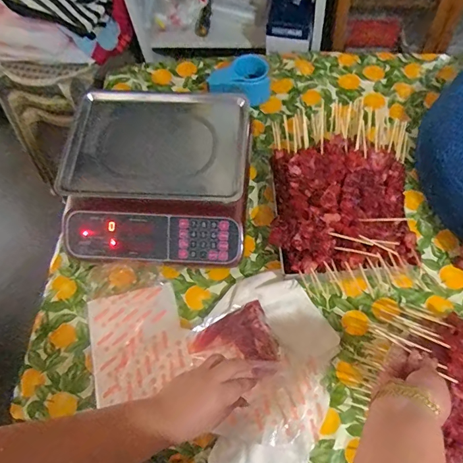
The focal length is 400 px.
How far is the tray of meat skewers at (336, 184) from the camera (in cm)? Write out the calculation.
Opposite edges: (338, 103), (338, 285)
Real size ≈ 32.4 cm
Size in the image = 285 - 103 = 182 px
Depth = focal length × real size / size in the image = 400 × 32.4 / 182 = 71.2 cm
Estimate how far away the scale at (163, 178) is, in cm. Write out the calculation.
Opposite edges: (55, 178), (247, 178)
Real size ≈ 35.9 cm
Size in the image = 247 - 55 = 192 px
Depth = focal length × real size / size in the image = 400 × 35.9 / 192 = 74.8 cm
